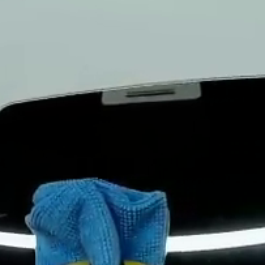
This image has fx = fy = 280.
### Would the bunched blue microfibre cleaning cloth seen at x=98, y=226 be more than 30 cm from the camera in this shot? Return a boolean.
False

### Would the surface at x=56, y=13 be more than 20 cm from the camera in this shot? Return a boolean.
True

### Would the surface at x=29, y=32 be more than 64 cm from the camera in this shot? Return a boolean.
False

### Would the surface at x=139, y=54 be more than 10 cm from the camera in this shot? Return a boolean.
True

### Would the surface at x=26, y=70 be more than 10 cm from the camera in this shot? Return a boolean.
True

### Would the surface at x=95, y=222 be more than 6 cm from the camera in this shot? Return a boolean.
True

